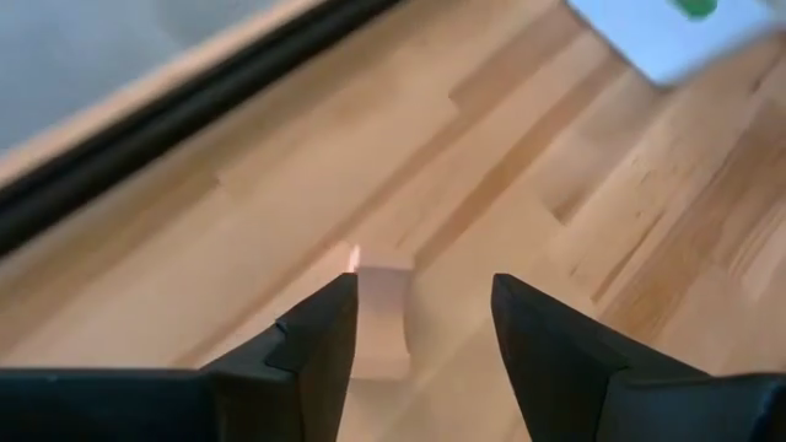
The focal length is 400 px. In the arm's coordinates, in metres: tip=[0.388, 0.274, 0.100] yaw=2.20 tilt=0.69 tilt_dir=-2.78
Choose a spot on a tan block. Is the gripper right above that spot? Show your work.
Tan block: pixel (382, 308)
Where the gripper would land: (374, 321)
Offset right in the picture ≈ 0.005 m
Offset up in the picture ≈ 0.006 m
Picture right, in the arm's axes = (cos(yaw), sin(yaw)) = (cos(2.20), sin(2.20)) = (-0.589, 0.808)
Picture up, in the arm's axes = (-sin(yaw), cos(yaw)) = (-0.808, -0.589)
Move = offset right * picture right + offset up * picture up = 0.005 * (-0.589, 0.808) + 0.006 * (-0.808, -0.589) = (-0.008, 0.001) m
Target = tip + move = (0.388, 0.274) + (-0.008, 0.001) = (0.380, 0.275) m
Length of the move = sqrt((-0.008)^2 + 0.001^2) = 0.008 m
Lined up (within 0.02 m)? 0.008 < 0.02, so yes
